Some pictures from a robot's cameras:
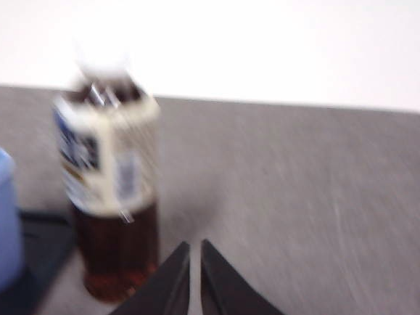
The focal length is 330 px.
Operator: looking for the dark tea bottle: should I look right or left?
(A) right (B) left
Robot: (B)
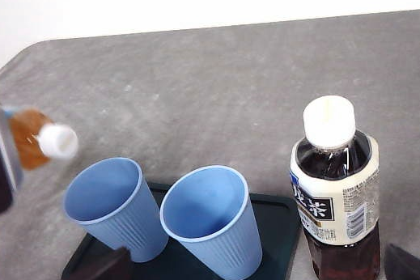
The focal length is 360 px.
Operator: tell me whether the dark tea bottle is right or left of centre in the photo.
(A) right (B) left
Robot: (A)
